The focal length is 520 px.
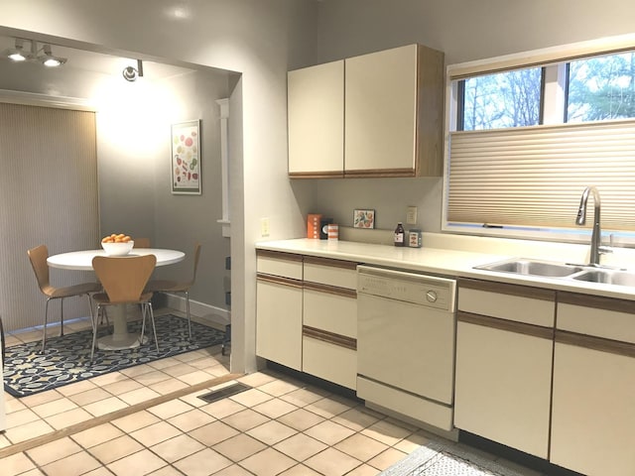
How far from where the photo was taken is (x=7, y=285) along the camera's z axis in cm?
455

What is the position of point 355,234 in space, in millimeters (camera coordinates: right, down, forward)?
(275, -25, 3713)

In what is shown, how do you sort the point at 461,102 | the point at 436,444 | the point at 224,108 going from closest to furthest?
the point at 436,444 < the point at 461,102 < the point at 224,108

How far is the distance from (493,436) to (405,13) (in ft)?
8.42

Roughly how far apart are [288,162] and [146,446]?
2058 millimetres

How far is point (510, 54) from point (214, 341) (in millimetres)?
3065

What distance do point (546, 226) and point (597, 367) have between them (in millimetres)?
958

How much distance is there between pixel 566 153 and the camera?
270cm

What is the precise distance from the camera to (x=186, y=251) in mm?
5277

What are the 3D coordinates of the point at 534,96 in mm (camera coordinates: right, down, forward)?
(1205, -786, 2865)

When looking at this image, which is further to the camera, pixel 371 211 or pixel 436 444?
pixel 371 211

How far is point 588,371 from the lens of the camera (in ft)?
6.82

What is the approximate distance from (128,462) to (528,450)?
184cm

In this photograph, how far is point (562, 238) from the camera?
9.04ft

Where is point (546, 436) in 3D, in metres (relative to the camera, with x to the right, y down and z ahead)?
(0.98, 0.86, 2.22)

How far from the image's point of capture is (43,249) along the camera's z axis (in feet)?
13.9

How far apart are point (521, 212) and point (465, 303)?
78 centimetres

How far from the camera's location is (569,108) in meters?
2.74

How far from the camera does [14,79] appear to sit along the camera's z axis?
445 cm

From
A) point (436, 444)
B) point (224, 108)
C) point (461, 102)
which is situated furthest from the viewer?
point (224, 108)

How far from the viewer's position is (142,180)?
5.45 meters

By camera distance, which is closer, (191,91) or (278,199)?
(278,199)

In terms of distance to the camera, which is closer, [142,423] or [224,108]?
[142,423]
